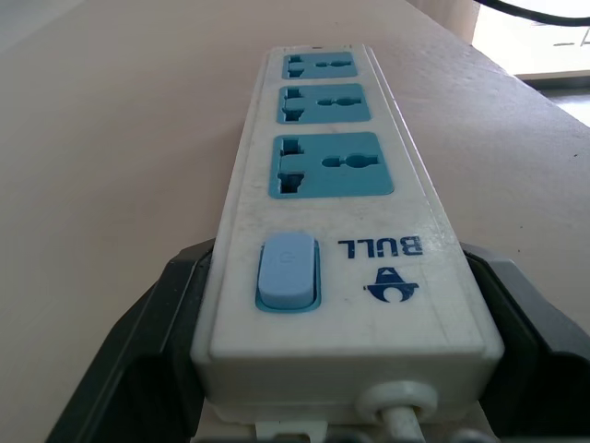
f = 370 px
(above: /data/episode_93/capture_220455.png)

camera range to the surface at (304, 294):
67 mm.
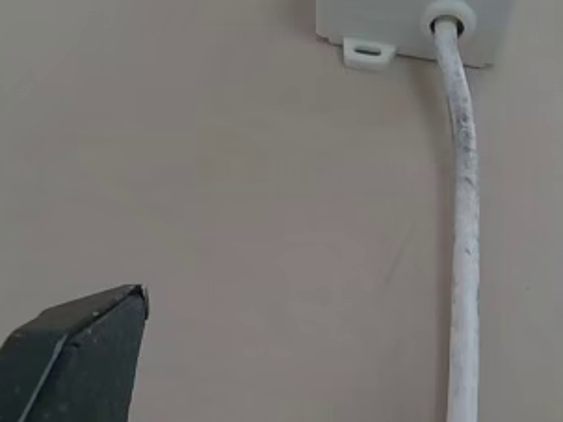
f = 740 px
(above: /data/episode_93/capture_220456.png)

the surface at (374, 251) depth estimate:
184 mm.
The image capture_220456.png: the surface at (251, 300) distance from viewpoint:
177 mm.
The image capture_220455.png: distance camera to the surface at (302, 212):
88 mm.
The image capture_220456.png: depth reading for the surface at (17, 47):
235 mm.
